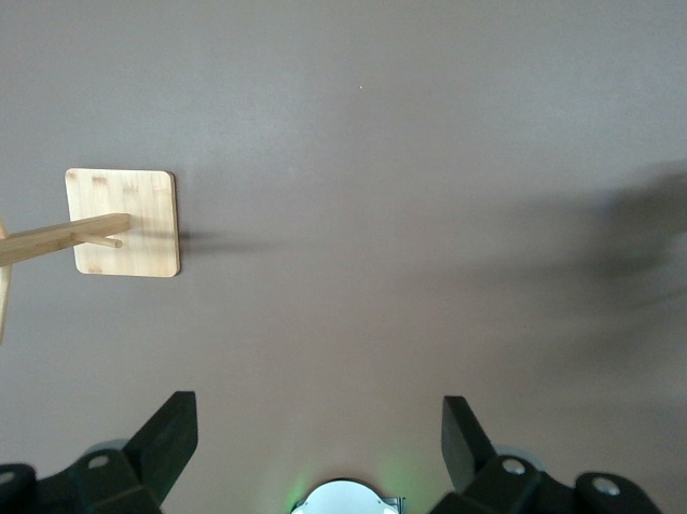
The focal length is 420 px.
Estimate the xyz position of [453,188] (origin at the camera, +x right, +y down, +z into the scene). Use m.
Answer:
(0.157, -0.098, 0.595)

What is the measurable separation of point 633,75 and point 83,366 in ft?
3.06

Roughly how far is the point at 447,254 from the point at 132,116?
1.627 feet

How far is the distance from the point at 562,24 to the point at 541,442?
2.053ft

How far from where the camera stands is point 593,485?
9.5cm

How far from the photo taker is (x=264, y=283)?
64.2 cm

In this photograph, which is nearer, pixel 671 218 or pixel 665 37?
pixel 665 37

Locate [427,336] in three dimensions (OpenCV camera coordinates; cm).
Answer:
(13.1, 12.4, 64.7)

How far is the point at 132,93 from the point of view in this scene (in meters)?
0.59

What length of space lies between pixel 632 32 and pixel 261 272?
599 mm

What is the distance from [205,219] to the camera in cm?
62.4

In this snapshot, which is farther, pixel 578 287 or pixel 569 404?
pixel 569 404

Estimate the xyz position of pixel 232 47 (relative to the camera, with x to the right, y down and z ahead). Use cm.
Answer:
(-15.1, -28.5, 56.9)

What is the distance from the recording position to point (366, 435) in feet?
2.27

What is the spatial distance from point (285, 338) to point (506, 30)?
1.765ft

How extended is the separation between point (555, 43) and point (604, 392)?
0.53m

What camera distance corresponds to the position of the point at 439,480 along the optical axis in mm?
704

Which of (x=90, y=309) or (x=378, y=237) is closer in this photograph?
(x=378, y=237)

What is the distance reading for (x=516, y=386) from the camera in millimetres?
658

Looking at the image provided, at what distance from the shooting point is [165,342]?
672 millimetres

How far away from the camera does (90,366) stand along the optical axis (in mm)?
690
